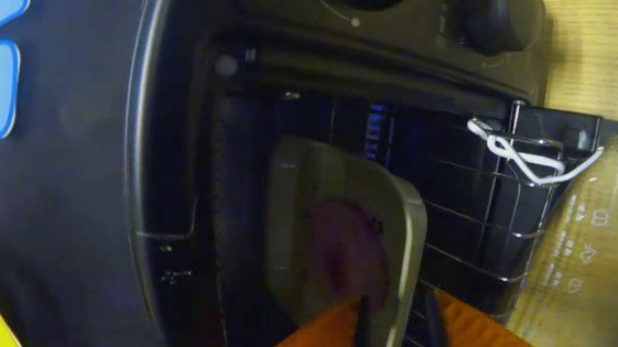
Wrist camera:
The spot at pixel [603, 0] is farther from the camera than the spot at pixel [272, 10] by 5 cm.
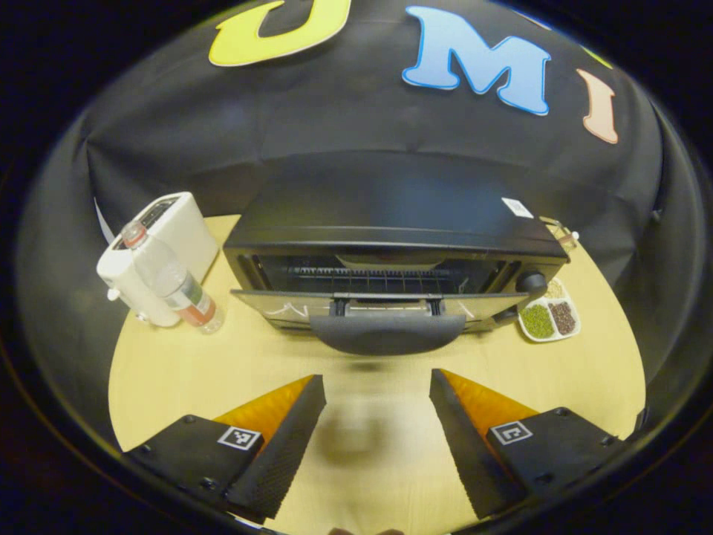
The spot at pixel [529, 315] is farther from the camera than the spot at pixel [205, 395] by 6 cm.
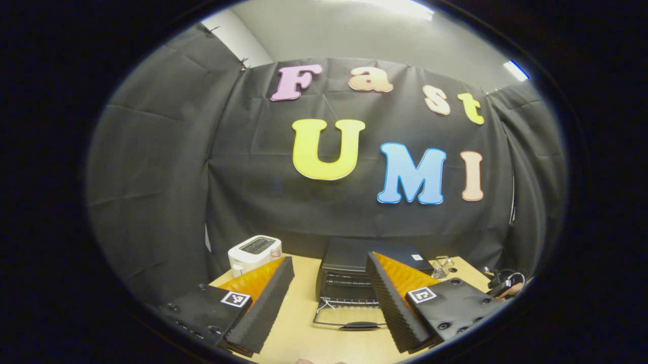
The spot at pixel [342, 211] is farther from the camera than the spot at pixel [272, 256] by 21 cm.
